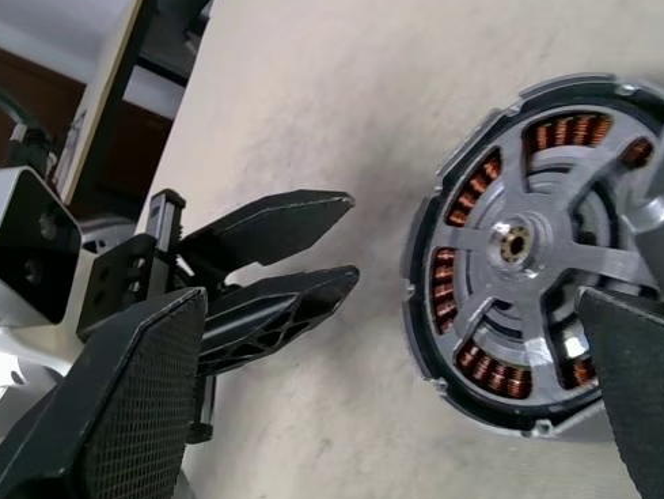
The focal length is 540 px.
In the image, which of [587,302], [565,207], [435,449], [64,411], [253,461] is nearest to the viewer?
[64,411]

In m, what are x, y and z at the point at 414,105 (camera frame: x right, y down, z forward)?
(0.038, -0.065, 0.243)

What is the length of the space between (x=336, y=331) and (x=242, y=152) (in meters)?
0.208

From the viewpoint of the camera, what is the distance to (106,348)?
72 millimetres

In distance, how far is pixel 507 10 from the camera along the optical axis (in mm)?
210

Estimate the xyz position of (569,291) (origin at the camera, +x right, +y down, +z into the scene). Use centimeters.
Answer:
(5.5, 1.0, 12.5)

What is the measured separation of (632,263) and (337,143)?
0.666ft

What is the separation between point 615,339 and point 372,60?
0.231 meters

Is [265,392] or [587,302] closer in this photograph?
[587,302]

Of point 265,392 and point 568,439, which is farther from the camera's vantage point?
point 265,392

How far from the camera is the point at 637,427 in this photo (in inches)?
3.21

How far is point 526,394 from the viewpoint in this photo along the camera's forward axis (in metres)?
0.128

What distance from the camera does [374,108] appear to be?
27.3 centimetres

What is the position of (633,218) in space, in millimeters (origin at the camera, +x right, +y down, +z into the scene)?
(53, -6, 95)

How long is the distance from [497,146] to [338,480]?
14.2cm

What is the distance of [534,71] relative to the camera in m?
0.188

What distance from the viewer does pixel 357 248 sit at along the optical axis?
248mm

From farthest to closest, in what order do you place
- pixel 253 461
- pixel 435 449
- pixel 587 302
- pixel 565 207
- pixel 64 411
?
pixel 253 461 > pixel 435 449 > pixel 565 207 > pixel 587 302 > pixel 64 411

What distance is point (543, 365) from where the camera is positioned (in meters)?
0.123

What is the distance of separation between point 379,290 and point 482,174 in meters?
0.078

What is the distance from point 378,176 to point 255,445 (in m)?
0.146

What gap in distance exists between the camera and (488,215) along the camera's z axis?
0.154 m

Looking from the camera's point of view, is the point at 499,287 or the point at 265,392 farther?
the point at 265,392
